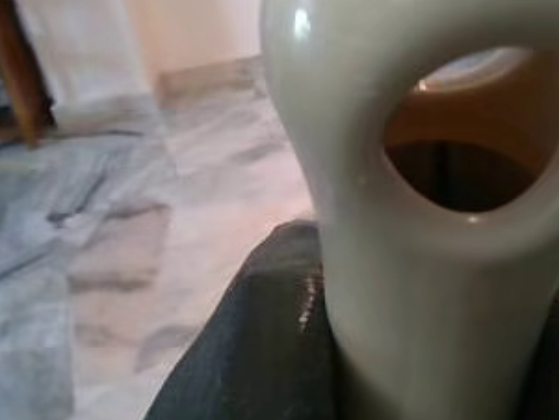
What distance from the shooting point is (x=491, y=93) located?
0.210 feet

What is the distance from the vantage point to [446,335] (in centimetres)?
6.3

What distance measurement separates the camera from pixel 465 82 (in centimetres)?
6.3

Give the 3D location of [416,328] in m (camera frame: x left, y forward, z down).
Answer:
(-0.012, 0.064, 0.010)

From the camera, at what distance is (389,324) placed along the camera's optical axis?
0.065 metres

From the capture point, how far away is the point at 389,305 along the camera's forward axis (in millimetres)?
64

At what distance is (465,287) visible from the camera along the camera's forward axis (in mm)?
60

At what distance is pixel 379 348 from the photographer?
66mm

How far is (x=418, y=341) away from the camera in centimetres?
6.4

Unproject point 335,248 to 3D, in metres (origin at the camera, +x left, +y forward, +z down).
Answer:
(-0.005, 0.066, 0.003)

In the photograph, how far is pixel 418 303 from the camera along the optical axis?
6.2cm
